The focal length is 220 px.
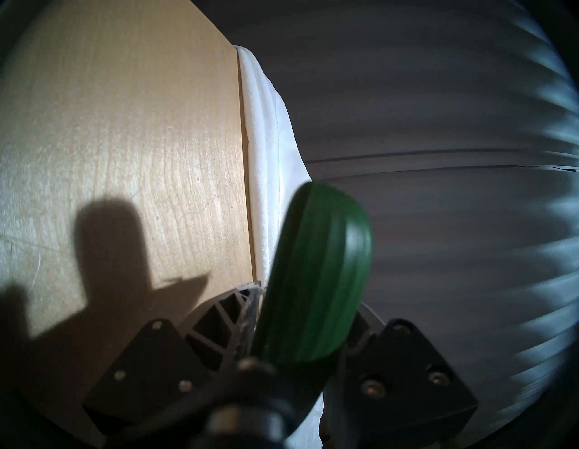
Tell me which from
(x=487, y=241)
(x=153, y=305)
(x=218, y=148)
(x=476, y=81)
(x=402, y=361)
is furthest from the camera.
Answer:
(x=487, y=241)

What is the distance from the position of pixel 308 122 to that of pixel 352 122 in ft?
0.607

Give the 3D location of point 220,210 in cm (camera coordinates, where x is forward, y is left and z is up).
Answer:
(15.5, 4.7, 0.9)

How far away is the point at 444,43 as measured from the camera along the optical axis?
0.736 m

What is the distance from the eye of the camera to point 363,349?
68mm

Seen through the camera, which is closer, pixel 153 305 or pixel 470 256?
pixel 153 305

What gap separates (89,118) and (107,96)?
0.044ft

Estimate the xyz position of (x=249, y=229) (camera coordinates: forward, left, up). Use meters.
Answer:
(0.201, 0.033, -0.006)

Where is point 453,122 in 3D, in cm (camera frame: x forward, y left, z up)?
(80.4, -69.6, 41.9)

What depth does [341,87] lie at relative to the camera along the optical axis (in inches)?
34.42

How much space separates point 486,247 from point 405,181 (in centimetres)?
51.4

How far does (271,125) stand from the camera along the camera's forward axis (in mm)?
206

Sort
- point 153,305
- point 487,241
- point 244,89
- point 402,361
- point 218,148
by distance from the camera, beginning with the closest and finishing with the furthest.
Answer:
point 402,361
point 153,305
point 218,148
point 244,89
point 487,241

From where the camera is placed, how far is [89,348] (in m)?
0.061

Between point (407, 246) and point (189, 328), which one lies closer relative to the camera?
point (189, 328)

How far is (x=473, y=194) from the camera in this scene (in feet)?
2.844

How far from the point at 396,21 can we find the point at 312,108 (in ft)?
1.783

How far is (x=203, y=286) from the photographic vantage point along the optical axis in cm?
13.1

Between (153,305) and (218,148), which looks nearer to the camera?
(153,305)

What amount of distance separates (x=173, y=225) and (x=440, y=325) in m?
1.329

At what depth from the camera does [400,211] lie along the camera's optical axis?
3.118 feet

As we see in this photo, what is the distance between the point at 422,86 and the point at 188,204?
1.074m

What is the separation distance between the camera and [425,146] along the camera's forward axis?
2.789 ft
